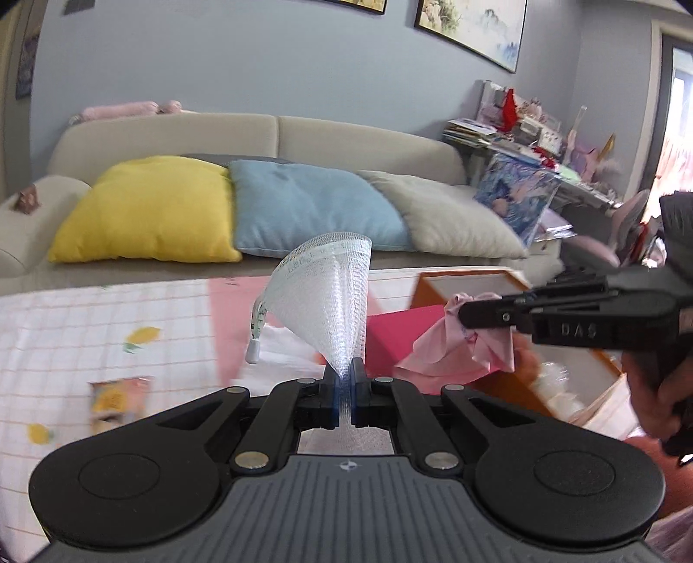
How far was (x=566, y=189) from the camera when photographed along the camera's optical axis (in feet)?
4.443

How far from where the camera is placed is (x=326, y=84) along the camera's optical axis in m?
1.312

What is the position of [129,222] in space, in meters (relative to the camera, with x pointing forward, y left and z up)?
(0.530, 0.438, 0.135)

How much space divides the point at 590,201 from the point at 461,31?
1.244m

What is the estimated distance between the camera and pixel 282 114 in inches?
51.89

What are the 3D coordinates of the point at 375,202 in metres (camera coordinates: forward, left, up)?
(0.808, -0.070, 0.224)

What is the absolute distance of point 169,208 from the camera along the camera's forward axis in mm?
575

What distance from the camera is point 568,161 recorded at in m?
1.747

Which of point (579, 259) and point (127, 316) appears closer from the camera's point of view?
point (127, 316)

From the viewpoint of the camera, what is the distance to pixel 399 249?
2.641 ft

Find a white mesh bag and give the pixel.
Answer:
[330, 295]

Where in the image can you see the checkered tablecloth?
[64,329]

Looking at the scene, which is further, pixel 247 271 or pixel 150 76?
pixel 150 76

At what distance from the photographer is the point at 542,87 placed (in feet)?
5.552

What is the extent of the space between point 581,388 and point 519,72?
2.141m

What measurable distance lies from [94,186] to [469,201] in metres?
1.129

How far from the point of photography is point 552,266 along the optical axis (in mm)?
1124
